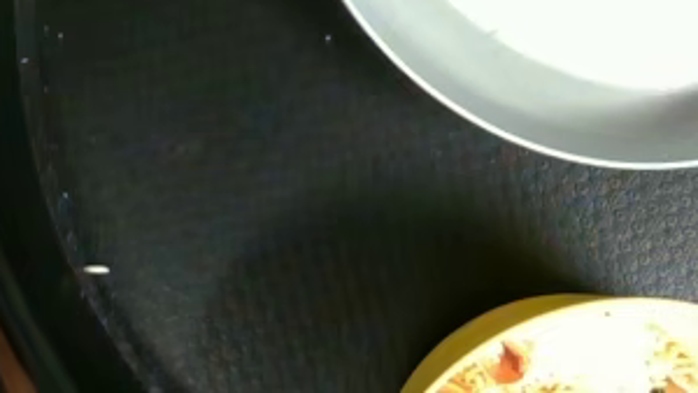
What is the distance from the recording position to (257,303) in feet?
0.68

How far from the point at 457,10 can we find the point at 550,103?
0.113ft

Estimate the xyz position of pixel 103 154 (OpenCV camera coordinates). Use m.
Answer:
(-0.065, -0.011, 0.200)

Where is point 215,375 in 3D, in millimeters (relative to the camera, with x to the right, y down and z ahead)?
(-37, 50, 209)

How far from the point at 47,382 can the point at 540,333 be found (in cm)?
12.7

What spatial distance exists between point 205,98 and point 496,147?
0.260ft

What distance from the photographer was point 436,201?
20.8 centimetres

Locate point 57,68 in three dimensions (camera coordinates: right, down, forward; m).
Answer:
(-0.076, -0.033, 0.196)

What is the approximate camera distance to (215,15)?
19.7 cm

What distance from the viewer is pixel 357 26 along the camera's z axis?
7.90 inches

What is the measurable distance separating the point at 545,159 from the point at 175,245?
0.10 m

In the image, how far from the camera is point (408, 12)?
0.627 ft

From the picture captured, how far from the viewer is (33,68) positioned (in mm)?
195

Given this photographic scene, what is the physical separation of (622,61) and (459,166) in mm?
52

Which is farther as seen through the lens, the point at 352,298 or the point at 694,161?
the point at 352,298

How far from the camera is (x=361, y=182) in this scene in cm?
20.6

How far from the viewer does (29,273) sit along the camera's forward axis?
0.19m

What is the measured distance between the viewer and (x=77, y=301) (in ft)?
0.66

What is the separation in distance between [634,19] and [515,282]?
7.8 centimetres
